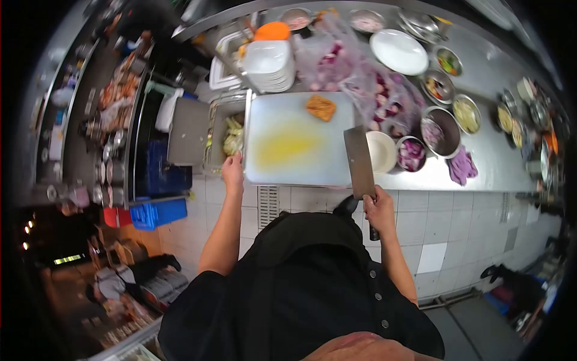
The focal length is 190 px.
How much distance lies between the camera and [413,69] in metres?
0.523

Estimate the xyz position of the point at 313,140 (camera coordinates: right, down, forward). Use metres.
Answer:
(0.064, -0.147, 0.638)

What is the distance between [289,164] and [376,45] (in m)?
0.618

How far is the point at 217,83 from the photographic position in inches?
38.82

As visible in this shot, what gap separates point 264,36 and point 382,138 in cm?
58.4

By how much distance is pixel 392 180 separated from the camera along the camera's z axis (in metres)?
0.615

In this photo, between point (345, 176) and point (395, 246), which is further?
point (345, 176)

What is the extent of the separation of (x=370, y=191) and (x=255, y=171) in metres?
0.425

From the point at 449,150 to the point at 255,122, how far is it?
0.804 meters

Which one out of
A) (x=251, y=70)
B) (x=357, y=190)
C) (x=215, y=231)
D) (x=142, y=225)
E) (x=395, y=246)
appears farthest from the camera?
(x=142, y=225)

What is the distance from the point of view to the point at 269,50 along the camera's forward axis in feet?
1.695

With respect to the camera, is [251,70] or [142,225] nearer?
[251,70]

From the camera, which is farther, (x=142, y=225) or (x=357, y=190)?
(x=142, y=225)

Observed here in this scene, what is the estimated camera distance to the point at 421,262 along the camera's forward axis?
141.6 cm

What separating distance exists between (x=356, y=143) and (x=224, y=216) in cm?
40.3

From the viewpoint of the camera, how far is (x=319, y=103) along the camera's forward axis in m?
0.578

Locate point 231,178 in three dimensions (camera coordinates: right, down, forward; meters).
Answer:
(-0.184, -0.013, 0.507)

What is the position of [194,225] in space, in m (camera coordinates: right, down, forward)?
(-1.168, 0.494, 1.860)

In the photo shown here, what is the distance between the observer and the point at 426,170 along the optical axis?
1.897ft

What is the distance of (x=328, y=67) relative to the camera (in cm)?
56.7

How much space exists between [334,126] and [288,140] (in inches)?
6.71

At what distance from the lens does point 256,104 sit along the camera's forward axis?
0.681 m

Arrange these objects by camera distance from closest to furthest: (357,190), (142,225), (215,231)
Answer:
(215,231) → (357,190) → (142,225)
